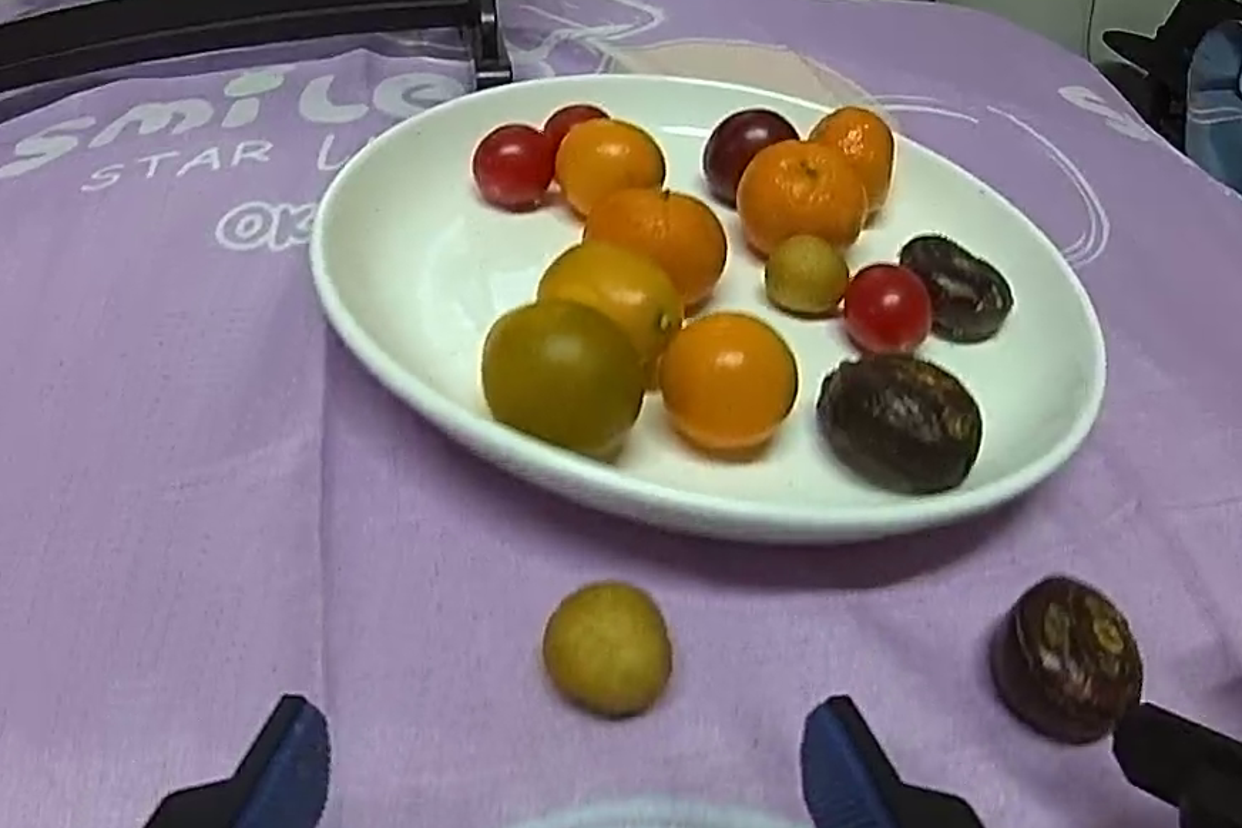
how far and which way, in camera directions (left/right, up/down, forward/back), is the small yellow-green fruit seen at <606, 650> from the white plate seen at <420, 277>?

54mm right, 99mm down, 106mm back

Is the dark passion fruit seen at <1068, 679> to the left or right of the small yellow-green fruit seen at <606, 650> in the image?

Right

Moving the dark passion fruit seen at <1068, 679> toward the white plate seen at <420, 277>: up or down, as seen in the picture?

Up

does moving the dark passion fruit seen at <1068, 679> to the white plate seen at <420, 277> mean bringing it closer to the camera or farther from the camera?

Farther

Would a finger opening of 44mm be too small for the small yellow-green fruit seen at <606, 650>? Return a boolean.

False

